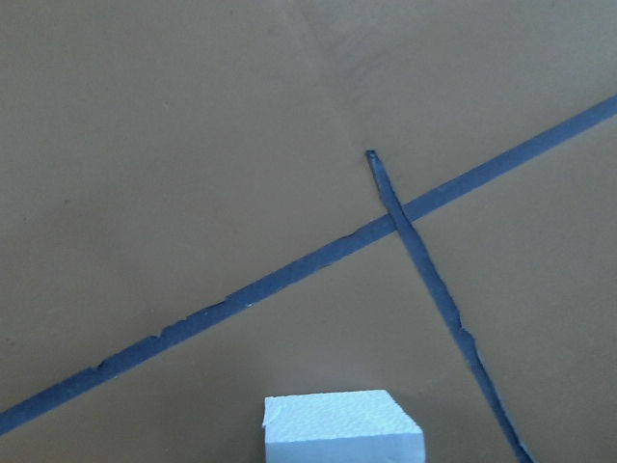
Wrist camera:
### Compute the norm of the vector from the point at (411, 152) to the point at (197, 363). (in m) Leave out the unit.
0.152

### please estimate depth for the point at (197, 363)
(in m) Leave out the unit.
0.218

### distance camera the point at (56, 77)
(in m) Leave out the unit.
0.221

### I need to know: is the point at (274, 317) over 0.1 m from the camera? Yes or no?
yes

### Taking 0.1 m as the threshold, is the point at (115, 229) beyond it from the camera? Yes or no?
yes

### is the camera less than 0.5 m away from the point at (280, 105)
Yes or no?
yes

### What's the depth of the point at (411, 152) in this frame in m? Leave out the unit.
0.235

